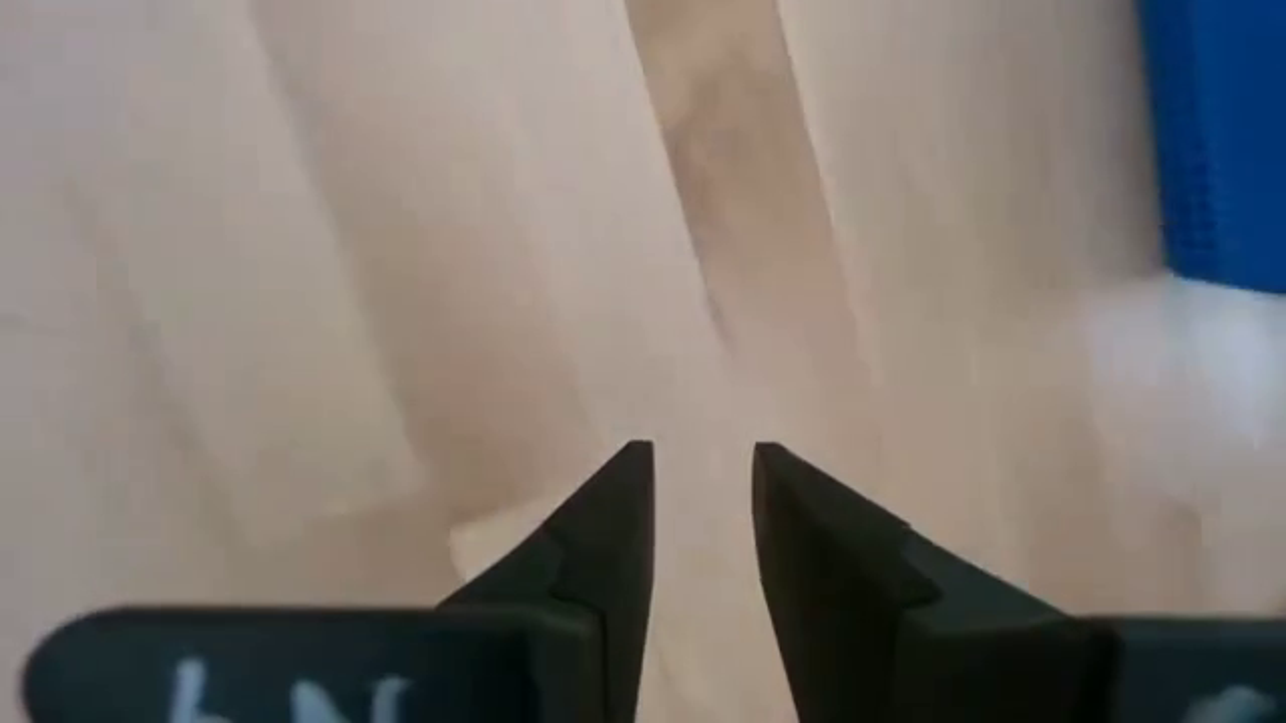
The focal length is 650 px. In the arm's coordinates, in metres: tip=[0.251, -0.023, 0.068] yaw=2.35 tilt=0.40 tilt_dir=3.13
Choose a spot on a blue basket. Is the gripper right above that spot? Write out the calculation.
Blue basket: at (1212, 39)
Spot straight below the gripper: (594, 404)
Error right in the image ≈ 0.193 m
Error up in the image ≈ 0.114 m
Image right, in the arm's axes = (cos(yaw), sin(yaw)) = (cos(2.35), sin(2.35)) = (-0.703, 0.711)
Image up, in the arm's axes = (-sin(yaw), cos(yaw)) = (-0.711, -0.703)
Move = error right × image right + error up × image up = 0.193 × (-0.703, 0.711) + 0.114 × (-0.711, -0.703) = (-0.217, 0.057) m
Target = tip + move = (0.251, -0.023) + (-0.217, 0.057) = (0.034, 0.034) m
Length of the move = √((-0.217)² + 0.057²) = 0.224 m
Lined up (within 0.02 m)? 0.224 ≥ 0.02, so no
